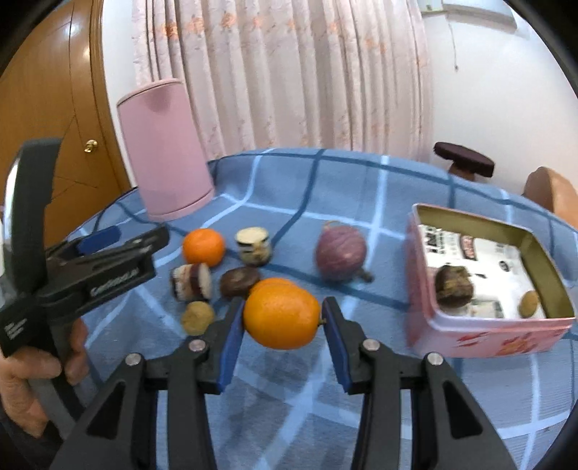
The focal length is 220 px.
<question>Someone wants to drag the dark round fruit seen at 239,281 to the purple fruit seen at 340,252. Do they drag it right or left in the picture?
a: left
b: right</question>
<answer>b</answer>
<question>Where the dark round fruit seen at 239,281 currently is, that's where the brown fruit seen at 453,286 should go; what's the move in the camera's left/right, up/down and forward/back directions?
a: 17.5 cm right, then 0.4 cm up, then 3.9 cm forward
b: 17.5 cm left, then 0.4 cm up, then 3.9 cm forward</question>
<answer>b</answer>
<question>Is the width of the purple fruit seen at 340,252 larger than 2 cm?
a: No
b: Yes</question>
<answer>b</answer>
